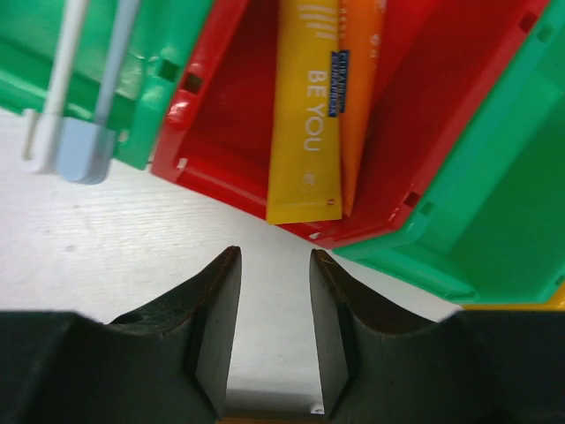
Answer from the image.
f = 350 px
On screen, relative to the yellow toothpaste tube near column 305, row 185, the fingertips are lower.
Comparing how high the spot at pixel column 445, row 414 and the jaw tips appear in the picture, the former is lower.
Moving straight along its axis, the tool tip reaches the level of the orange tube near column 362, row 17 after 104 mm.
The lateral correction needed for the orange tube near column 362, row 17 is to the right.
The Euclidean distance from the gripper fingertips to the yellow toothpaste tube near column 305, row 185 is 54 mm.
